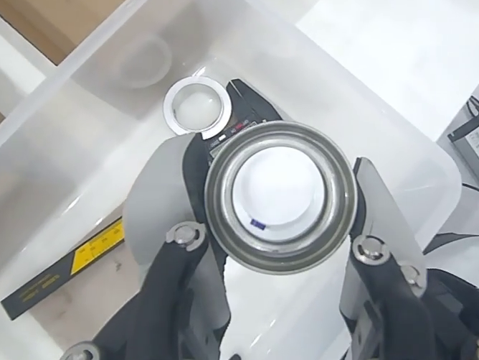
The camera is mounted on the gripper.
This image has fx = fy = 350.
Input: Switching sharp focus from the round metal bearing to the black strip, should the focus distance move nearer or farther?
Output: farther
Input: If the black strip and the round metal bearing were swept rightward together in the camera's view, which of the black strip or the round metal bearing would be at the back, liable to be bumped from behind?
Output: the black strip
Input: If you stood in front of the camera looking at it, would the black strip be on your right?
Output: yes
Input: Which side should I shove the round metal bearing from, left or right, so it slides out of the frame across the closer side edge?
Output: left
